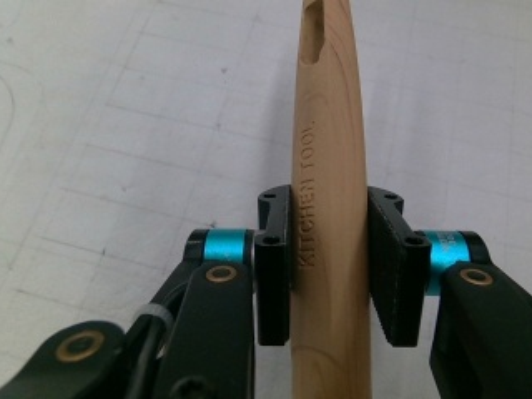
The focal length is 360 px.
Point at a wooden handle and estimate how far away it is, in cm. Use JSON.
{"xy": [330, 278], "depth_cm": 7.8}
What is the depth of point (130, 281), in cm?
12.7
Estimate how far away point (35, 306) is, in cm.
12.4
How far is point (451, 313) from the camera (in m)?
0.065
